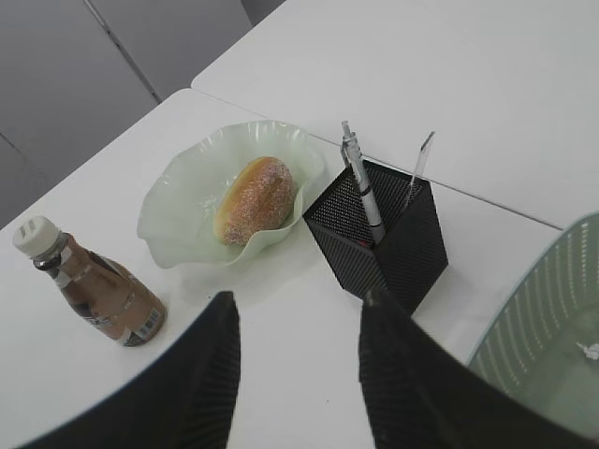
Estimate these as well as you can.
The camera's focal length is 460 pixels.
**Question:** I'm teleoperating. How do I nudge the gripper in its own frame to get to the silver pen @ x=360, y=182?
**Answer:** Right by 5.6 cm / down by 6.4 cm / forward by 24.6 cm

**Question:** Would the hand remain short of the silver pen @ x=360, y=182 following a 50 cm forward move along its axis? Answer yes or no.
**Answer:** No

